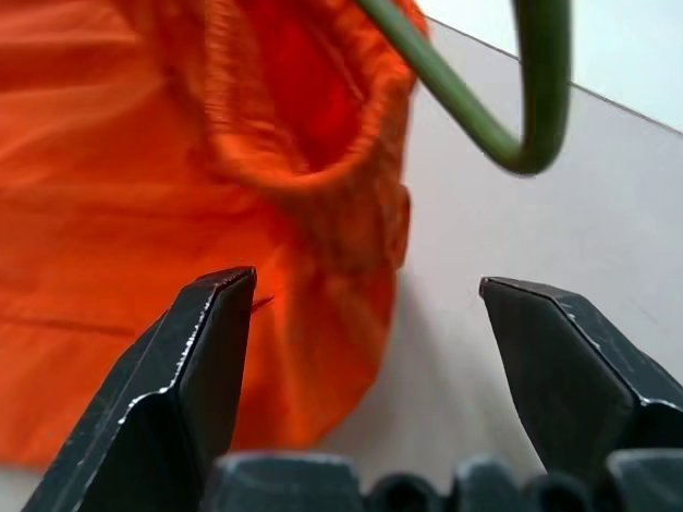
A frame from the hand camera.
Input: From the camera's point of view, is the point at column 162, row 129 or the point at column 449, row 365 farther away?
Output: point at column 162, row 129
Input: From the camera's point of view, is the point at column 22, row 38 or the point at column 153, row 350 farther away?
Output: point at column 22, row 38
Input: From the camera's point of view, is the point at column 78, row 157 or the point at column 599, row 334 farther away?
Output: point at column 78, row 157
